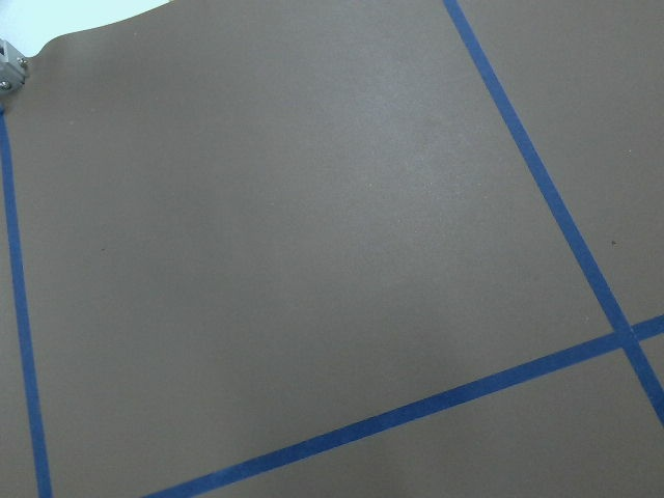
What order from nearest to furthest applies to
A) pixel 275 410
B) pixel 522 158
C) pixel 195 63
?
pixel 275 410 → pixel 522 158 → pixel 195 63

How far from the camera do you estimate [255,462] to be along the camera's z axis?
0.311m

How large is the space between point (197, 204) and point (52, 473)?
8.43 inches

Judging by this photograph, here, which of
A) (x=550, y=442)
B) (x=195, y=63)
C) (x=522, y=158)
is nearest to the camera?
(x=550, y=442)

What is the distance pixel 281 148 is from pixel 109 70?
186 mm

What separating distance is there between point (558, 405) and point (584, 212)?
0.421 ft

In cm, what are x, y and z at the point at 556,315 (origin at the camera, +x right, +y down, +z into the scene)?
(14.4, 4.4, 30.7)

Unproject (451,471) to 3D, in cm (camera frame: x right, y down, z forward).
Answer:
(7.3, 13.6, 29.0)

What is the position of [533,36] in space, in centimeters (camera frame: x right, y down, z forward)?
(15.5, -16.2, 36.7)

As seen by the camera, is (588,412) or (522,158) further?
(522,158)

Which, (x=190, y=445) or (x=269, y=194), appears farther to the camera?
(x=269, y=194)

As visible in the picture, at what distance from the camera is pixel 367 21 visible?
1.301 feet

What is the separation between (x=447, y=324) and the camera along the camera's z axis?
316 millimetres

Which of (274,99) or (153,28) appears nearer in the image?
(274,99)

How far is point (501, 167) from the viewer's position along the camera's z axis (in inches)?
13.44

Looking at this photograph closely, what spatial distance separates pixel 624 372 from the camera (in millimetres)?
291

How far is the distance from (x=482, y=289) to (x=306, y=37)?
252mm

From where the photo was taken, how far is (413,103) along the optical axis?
0.368 meters

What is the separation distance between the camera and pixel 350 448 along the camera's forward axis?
30.4 cm

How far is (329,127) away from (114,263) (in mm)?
197

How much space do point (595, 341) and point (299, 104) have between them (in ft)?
0.892

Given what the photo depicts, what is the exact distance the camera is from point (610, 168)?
1.077ft

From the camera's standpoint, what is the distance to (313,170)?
0.365 meters
